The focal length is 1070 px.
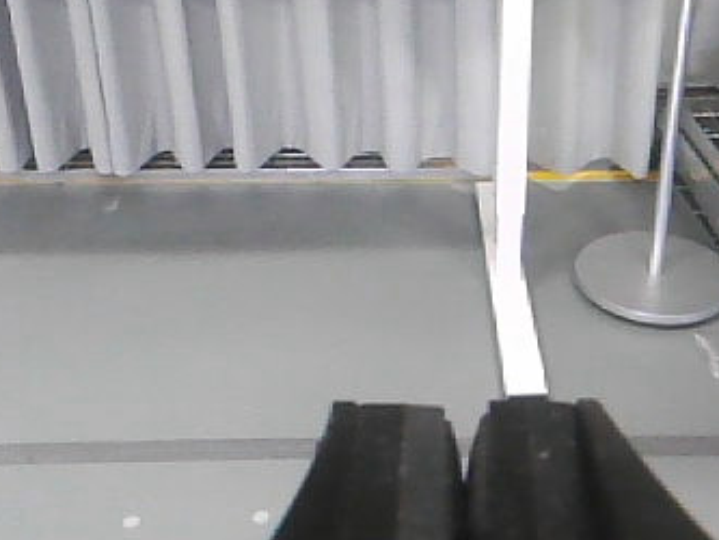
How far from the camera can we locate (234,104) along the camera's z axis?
6.880 ft

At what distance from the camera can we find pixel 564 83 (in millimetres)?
2068

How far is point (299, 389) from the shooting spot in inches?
63.92

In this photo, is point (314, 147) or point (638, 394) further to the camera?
point (314, 147)

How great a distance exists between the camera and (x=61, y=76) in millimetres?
2132

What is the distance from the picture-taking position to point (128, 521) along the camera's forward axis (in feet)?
4.644

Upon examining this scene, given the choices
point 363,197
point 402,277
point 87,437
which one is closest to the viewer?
point 87,437

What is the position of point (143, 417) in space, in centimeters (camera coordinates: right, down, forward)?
(-30.5, 20.9, 158.7)

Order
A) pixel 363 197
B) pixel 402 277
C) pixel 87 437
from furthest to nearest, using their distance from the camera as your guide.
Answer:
pixel 363 197
pixel 402 277
pixel 87 437

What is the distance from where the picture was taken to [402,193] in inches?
84.75

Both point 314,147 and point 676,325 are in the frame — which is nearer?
point 676,325

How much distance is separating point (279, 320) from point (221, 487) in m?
0.385

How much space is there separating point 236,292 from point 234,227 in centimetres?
23.1

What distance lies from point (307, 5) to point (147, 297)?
2.020 feet

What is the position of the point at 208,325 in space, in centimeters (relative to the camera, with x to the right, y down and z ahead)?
(-24.3, 8.8, 178.0)

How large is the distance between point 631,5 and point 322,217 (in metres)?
0.718

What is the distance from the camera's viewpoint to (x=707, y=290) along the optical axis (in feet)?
5.742

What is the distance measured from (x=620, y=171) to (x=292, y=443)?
1019mm

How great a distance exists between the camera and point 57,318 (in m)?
1.817

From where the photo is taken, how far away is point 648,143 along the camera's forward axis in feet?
6.866

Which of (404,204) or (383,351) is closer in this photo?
(383,351)

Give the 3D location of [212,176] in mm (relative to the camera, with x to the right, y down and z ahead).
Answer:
(-296, -192, 2195)

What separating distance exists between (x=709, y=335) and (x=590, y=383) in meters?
0.238
